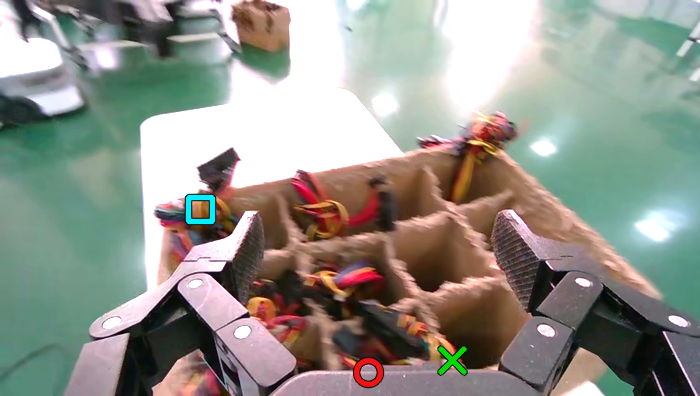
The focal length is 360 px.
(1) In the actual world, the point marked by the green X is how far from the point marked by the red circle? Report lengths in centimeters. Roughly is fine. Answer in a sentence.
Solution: The vector from the point marked by the green X to the point marked by the red circle has a length of 26 centimetres.
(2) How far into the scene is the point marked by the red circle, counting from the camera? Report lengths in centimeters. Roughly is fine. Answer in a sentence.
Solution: In this image, the depth of the point marked by the red circle is roughly 7 centimetres.
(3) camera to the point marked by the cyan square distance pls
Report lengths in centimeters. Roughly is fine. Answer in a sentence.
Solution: In this image, the depth of the point marked by the cyan square is roughly 33 centimetres.
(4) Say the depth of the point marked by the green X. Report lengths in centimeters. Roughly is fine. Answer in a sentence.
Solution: The camera sees the point marked by the green X at a depth of 29 centimetres.
